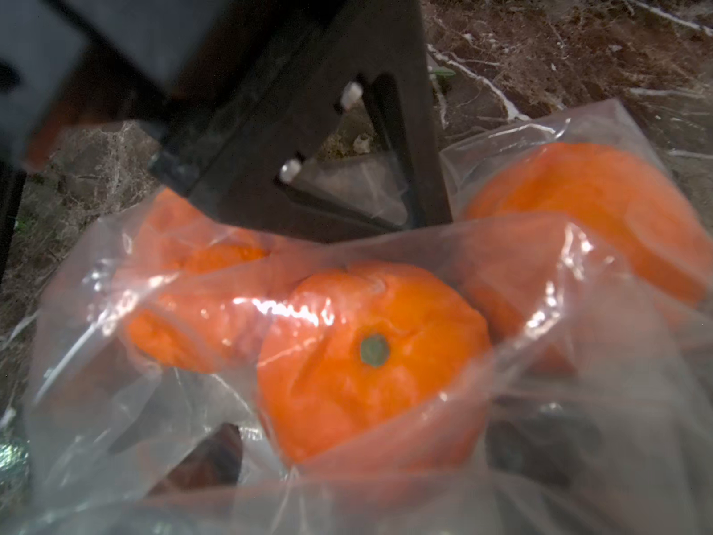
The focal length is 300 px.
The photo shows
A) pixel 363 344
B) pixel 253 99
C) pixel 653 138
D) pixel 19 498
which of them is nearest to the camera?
pixel 253 99

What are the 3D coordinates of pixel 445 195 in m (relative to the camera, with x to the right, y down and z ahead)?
(0.029, -0.022, 0.098)

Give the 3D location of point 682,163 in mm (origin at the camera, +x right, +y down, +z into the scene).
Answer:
(187, -55, 166)

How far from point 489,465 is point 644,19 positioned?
12.90 inches

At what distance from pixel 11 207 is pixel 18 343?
0.338ft

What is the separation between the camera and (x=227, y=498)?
3.49 inches

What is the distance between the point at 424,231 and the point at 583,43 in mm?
241

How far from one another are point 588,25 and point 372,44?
0.278 meters

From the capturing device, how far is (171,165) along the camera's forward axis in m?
0.063

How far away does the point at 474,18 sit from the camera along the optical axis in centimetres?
24.8

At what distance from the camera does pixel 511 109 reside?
19.8 centimetres

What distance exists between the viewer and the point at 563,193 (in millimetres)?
97

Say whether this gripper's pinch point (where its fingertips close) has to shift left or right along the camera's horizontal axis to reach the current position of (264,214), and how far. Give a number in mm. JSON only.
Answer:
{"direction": "left", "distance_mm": 25}

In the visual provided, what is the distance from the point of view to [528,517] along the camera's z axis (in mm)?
71

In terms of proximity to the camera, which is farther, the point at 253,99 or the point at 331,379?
the point at 331,379

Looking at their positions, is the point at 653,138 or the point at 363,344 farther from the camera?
the point at 653,138

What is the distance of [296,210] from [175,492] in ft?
0.214

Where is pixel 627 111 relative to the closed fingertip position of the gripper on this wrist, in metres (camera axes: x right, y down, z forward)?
(0.172, -0.144, 0.092)

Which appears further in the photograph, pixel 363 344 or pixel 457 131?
pixel 457 131

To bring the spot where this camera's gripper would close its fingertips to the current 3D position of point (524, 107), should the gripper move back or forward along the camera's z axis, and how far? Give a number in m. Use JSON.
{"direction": "forward", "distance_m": 0.102}

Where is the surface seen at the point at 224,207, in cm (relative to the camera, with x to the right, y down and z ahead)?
(-3.0, -1.3, 6.8)

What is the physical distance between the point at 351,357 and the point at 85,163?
0.842 feet

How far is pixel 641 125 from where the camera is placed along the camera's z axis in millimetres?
182

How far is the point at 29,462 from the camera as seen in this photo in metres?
0.137

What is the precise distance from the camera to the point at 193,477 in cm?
7.2

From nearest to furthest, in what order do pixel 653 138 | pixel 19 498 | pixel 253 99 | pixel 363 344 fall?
pixel 253 99 < pixel 363 344 < pixel 19 498 < pixel 653 138

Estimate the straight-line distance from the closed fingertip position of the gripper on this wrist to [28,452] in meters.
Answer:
0.159
